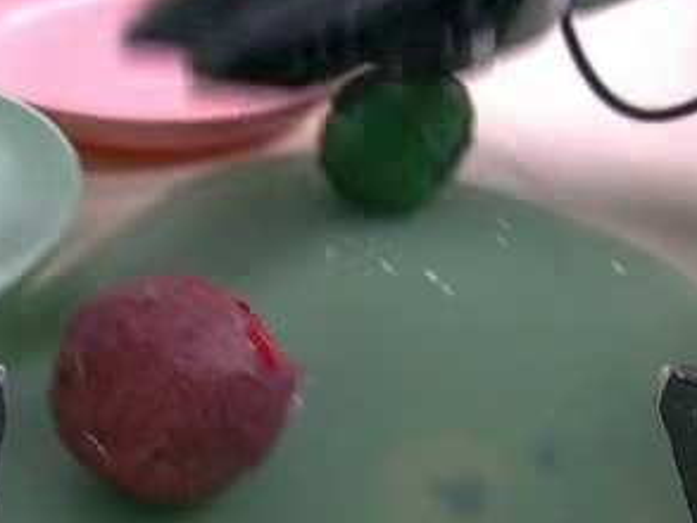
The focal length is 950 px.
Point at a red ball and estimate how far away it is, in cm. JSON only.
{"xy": [172, 391], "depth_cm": 21.5}
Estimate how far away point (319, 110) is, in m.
0.424
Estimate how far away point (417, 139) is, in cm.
32.9
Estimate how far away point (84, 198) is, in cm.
36.2
